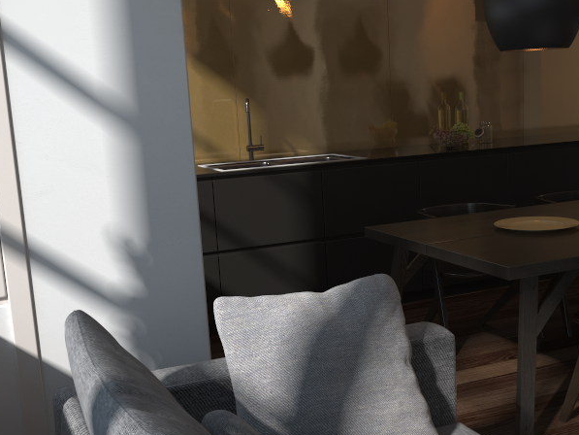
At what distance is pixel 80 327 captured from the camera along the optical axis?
1.67 m

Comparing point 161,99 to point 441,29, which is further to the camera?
point 441,29

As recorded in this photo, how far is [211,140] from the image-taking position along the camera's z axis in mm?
5287

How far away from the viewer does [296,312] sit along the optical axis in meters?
1.99

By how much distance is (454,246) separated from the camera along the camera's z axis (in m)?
3.27

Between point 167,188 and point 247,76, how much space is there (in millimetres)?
3114

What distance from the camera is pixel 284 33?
5.38 m

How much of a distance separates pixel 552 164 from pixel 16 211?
4.00 m

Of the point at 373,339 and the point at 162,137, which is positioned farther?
the point at 162,137

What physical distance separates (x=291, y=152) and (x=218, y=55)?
2.46 ft

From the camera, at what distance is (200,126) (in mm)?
5250

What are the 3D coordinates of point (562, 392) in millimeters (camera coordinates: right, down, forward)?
(1145, 733, 3501)

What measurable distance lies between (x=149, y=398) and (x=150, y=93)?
1.08m

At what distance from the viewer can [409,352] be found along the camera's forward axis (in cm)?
206

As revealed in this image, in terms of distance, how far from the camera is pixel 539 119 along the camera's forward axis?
617cm

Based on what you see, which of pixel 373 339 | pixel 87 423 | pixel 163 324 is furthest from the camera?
pixel 163 324

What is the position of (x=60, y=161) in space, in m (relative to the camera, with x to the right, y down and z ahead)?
(-0.57, -0.14, 2.20)

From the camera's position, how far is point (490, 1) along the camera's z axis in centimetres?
338

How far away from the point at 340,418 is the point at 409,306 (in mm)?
3224

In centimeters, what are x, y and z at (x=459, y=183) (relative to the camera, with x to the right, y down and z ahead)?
(103, -21, 516)

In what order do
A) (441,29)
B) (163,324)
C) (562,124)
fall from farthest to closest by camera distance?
(562,124) > (441,29) > (163,324)

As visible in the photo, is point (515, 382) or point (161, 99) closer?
point (161, 99)

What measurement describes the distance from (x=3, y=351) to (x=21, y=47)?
0.76 metres
